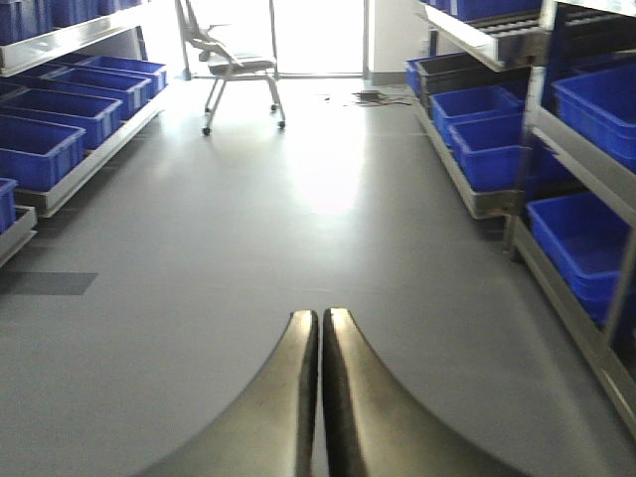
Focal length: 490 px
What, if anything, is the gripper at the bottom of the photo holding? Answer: The gripper is not holding anything.
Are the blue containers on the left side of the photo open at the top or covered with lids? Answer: The blue containers on the left side are open at the top.
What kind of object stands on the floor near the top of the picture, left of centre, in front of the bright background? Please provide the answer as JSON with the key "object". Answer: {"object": "chair"}
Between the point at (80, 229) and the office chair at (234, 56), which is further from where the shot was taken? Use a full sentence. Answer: Comparing the office chair at (234, 56) with the point at (80, 229), the object at greater depth is the office chair at (234, 56).
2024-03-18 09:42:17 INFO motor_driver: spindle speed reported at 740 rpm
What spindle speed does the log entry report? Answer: 740 rpm
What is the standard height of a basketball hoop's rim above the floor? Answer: The rim of a standard basketball hoop is 10 feet (about 3.05 metres) above the floor.
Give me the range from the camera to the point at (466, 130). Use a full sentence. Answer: As far as I can tell, the point at (466, 130) is 6.9 ft from the camera.
